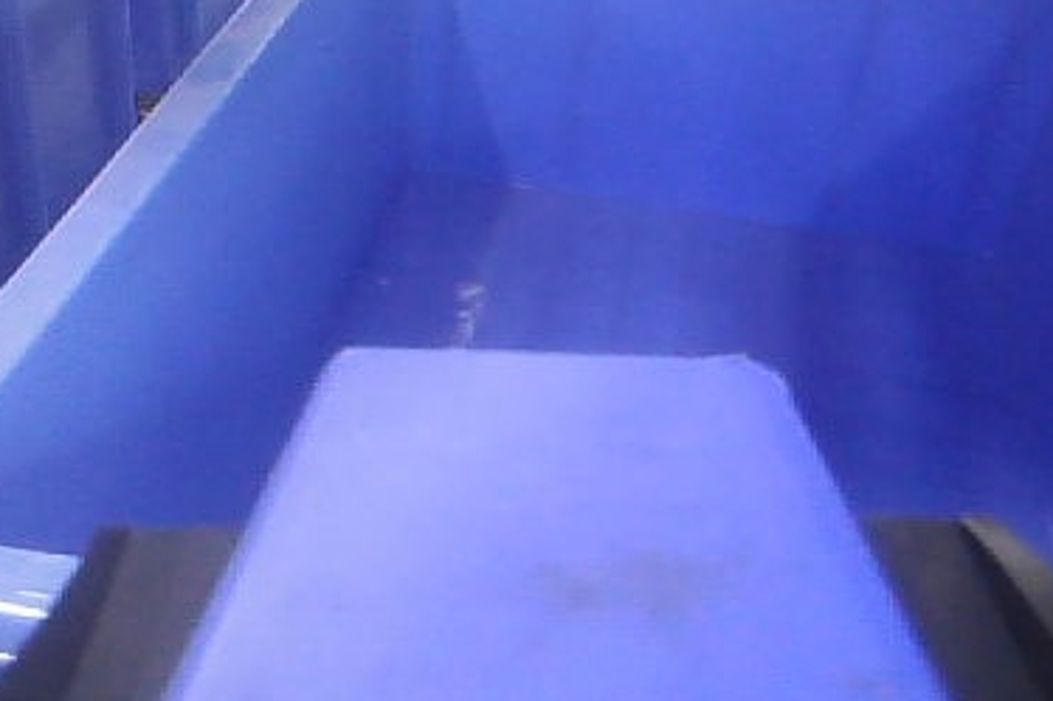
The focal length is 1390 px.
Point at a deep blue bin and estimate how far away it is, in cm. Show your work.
Pixel: (558, 677)
Edge pixels: (187, 654), (922, 654)
Apparent size = 922 - 187 = 735 px
Real size ~ 3.8 cm
Depth = focal length * real size / apparent size = 1390 * 3.8 / 735 = 7.2 cm
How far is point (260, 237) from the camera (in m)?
0.493
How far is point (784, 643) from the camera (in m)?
0.073
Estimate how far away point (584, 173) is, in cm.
69.9
